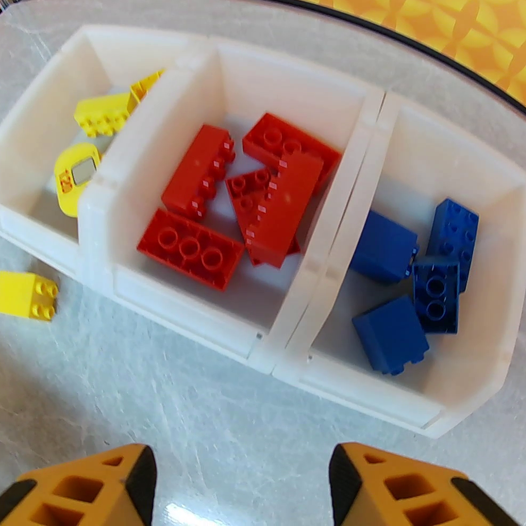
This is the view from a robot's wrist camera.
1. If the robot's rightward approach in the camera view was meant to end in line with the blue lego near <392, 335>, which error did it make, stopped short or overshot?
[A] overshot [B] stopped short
B
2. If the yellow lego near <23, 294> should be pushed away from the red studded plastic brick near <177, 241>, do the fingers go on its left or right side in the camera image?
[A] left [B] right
B
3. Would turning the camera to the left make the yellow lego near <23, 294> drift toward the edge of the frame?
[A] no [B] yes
A
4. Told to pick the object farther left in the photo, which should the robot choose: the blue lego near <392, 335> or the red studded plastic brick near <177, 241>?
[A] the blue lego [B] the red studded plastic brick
B
